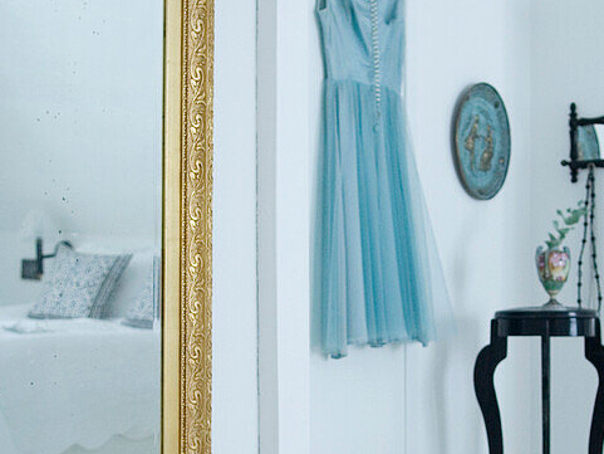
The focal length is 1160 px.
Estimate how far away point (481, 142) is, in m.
3.836
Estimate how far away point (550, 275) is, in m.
3.484
